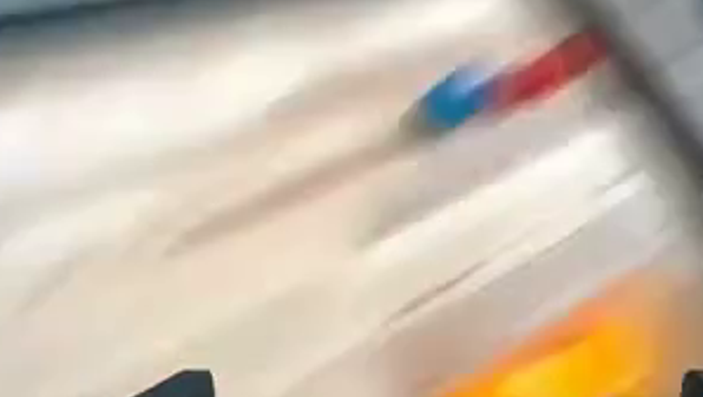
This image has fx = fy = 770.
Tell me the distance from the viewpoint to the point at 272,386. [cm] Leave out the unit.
39.3
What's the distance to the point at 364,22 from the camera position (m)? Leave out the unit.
0.574
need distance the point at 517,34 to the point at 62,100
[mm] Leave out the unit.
390
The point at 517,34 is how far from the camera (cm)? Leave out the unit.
66.2
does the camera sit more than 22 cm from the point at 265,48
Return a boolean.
true
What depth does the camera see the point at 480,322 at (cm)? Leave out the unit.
47.8
